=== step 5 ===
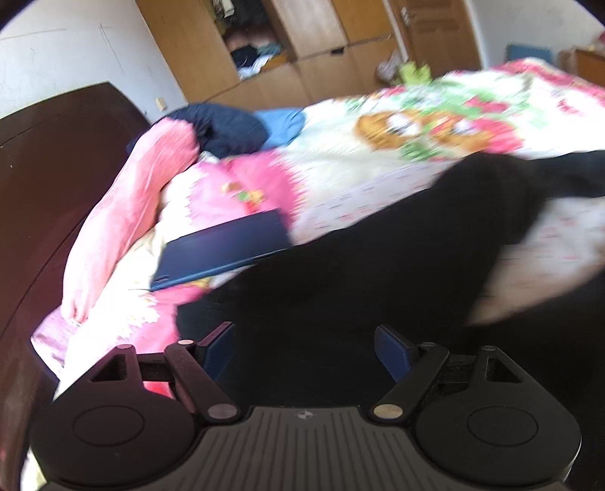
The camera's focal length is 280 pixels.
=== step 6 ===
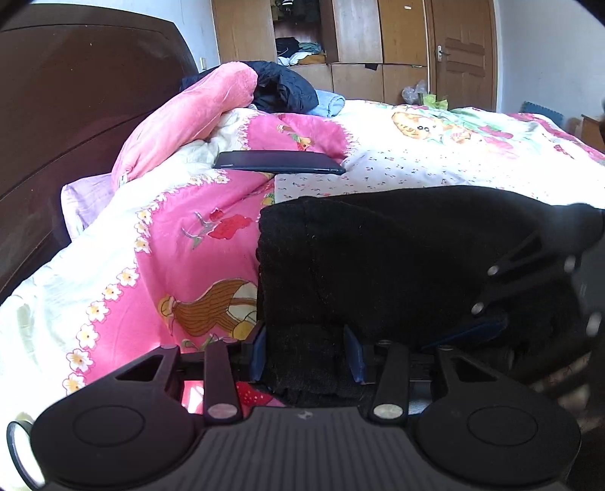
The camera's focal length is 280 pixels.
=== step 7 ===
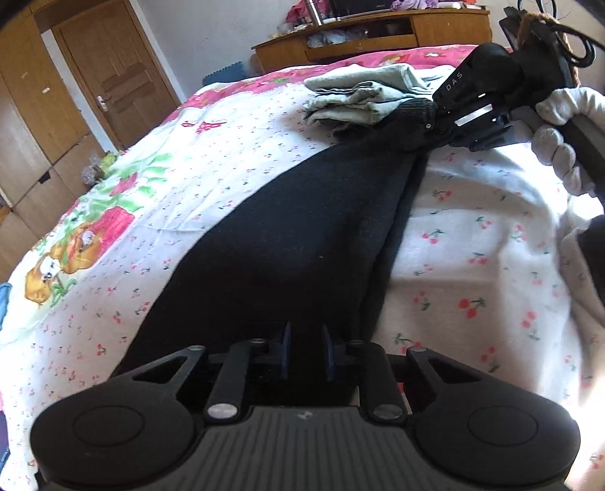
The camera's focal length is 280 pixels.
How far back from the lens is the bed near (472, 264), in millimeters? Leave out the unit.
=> 157
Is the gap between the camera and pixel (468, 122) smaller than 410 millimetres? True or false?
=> True.
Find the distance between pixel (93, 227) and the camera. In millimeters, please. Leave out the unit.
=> 454
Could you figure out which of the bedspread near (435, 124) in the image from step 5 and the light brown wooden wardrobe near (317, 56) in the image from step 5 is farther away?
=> light brown wooden wardrobe
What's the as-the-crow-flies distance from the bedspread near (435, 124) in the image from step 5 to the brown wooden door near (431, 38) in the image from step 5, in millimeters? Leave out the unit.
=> 2474
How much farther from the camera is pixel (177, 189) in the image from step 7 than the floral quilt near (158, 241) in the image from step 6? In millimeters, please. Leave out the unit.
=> 165
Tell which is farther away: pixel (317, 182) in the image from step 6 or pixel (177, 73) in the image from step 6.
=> pixel (177, 73) in the image from step 6
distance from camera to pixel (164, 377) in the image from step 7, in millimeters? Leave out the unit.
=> 76
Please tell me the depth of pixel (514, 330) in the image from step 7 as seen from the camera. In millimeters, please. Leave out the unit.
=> 119
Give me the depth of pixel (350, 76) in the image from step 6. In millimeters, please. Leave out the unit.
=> 1823
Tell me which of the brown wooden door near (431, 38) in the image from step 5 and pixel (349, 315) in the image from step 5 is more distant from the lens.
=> brown wooden door near (431, 38) in the image from step 5
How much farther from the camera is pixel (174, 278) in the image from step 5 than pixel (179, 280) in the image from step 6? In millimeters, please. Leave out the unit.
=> 165
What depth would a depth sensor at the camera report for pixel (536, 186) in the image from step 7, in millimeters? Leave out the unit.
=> 181
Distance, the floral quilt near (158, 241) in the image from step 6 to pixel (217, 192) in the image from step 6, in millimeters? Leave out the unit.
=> 129
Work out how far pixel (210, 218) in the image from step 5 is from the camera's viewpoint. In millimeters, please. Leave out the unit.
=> 516
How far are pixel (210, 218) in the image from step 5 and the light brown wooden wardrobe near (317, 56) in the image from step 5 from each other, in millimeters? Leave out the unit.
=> 1772
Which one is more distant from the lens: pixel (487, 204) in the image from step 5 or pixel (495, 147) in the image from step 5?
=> pixel (495, 147) in the image from step 5
